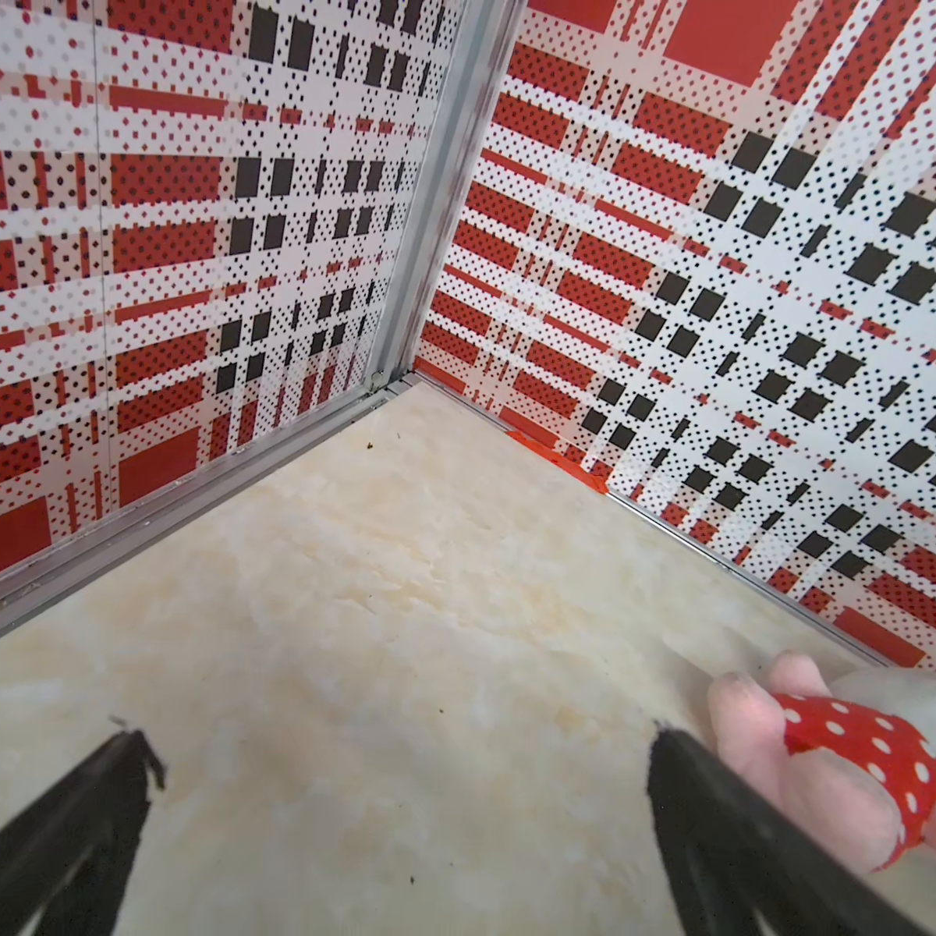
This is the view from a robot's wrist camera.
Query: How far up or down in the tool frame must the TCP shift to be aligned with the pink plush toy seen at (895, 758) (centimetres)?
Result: 15.5 centimetres down
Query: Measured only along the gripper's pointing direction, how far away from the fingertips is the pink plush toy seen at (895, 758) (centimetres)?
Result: ~11.0 centimetres
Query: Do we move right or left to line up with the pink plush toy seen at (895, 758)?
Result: right
